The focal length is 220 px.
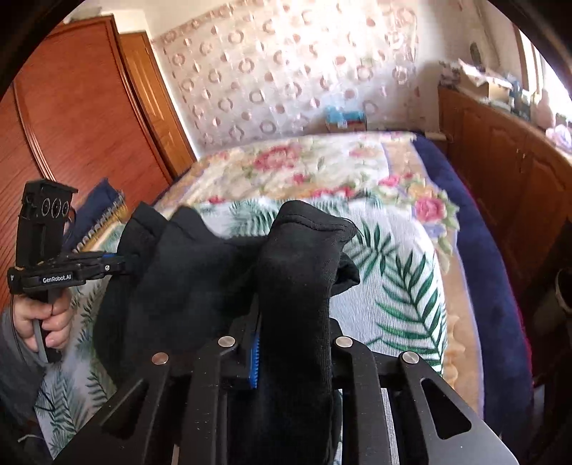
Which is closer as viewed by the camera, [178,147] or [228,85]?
[228,85]

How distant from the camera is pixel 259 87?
5.184 feet

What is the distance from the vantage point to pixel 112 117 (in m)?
0.774

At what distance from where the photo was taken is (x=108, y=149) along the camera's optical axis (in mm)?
800

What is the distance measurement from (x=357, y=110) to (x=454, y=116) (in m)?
0.817

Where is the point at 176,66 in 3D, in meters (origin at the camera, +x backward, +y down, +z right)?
(-1.393, -1.655, -0.987)

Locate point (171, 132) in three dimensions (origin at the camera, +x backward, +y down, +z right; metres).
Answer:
(-1.801, -1.128, -1.098)

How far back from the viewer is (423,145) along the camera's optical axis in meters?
1.038

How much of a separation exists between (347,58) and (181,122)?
1680mm

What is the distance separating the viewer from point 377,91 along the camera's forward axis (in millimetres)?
1399

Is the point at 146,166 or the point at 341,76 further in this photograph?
the point at 341,76

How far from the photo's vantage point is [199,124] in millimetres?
1927

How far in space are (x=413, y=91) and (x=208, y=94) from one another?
178.2cm

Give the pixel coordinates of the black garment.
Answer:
(186, 272)

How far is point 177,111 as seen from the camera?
70.85 inches

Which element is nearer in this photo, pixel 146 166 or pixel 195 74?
pixel 146 166

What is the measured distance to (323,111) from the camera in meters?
1.660

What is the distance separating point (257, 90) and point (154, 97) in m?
0.966
